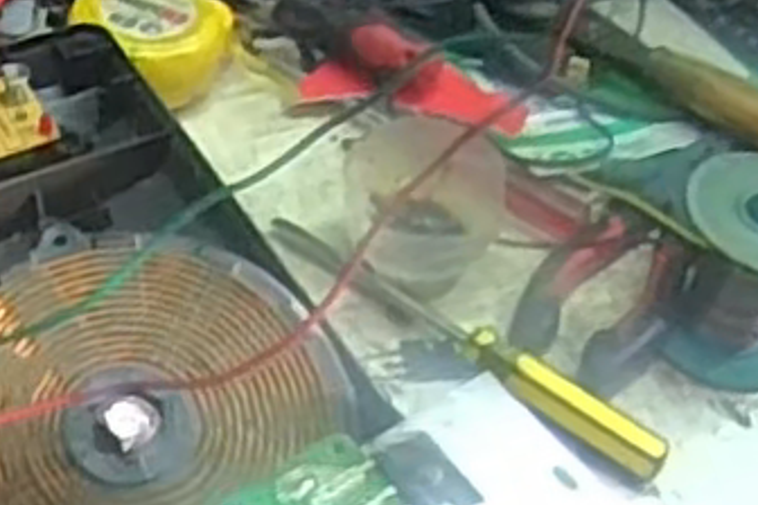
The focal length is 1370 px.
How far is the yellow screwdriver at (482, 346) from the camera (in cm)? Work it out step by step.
Edges: (282, 219), (662, 471)
Real span across the view ≈ 16.9 cm
Span in the image = √((662 − 282)² + (471 − 219)²) = 456 px
Depth = focal length × real span / span in the image = 1370 × 16.9 / 456 = 50.8 cm
